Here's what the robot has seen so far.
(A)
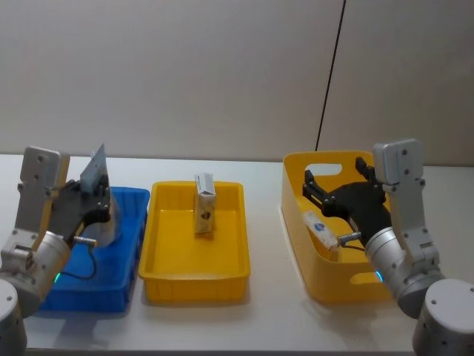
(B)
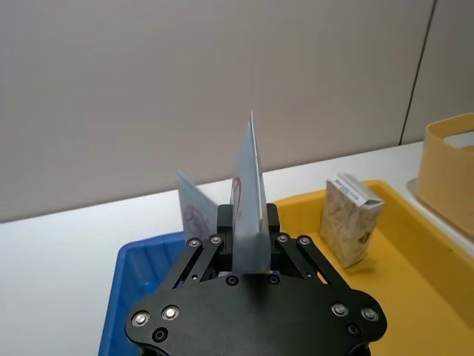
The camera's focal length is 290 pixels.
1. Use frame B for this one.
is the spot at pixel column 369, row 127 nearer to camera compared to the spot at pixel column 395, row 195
No.
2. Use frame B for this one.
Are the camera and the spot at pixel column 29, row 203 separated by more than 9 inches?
Yes.
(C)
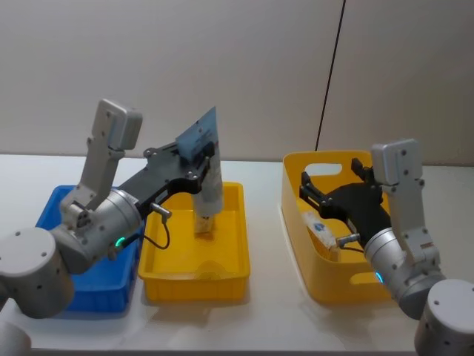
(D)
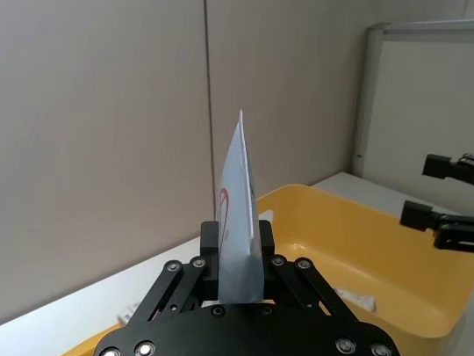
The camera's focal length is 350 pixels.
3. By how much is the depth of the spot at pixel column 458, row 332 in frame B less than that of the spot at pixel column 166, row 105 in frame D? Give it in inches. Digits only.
8.8
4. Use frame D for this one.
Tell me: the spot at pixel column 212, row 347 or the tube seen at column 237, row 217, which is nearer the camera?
spot at pixel column 212, row 347
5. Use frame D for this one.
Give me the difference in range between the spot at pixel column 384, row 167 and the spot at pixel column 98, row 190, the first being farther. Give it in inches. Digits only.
15.3
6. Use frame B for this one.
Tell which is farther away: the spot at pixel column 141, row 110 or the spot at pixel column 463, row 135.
spot at pixel column 463, row 135
